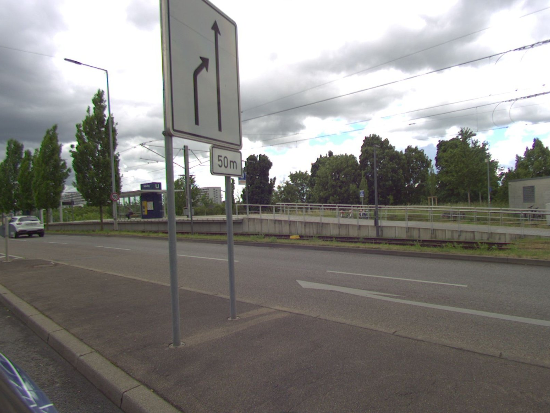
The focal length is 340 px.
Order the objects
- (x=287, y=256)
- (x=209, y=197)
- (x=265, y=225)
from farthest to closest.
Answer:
(x=209, y=197), (x=265, y=225), (x=287, y=256)

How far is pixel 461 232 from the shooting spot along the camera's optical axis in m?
15.2

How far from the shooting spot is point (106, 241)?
62.9 ft

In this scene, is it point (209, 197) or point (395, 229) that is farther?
point (209, 197)

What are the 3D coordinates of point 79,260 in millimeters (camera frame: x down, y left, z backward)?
(1708, 6391, -11585)

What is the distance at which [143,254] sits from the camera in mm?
12626

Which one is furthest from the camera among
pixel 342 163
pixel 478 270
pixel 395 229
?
pixel 342 163

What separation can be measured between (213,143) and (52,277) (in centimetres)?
576

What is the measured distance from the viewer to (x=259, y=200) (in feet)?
187

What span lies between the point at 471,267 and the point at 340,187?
4171cm

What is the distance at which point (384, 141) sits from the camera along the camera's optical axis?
4528 centimetres

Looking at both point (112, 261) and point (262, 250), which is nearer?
point (112, 261)

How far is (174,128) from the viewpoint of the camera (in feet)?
11.3

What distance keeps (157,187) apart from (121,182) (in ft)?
24.9

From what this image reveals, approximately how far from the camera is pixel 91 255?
12826mm

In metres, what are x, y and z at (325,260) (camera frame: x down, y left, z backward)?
(1.50, -1.45, -9.81)

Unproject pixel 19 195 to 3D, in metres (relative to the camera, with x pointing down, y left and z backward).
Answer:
(-1.06, 26.02, -36.19)

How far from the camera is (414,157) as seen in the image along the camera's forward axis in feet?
149

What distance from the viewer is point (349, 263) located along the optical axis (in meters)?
9.14

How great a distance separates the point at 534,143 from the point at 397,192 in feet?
54.7

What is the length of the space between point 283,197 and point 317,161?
973 cm

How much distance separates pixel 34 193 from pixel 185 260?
29.6 meters

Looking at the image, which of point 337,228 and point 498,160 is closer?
point 337,228
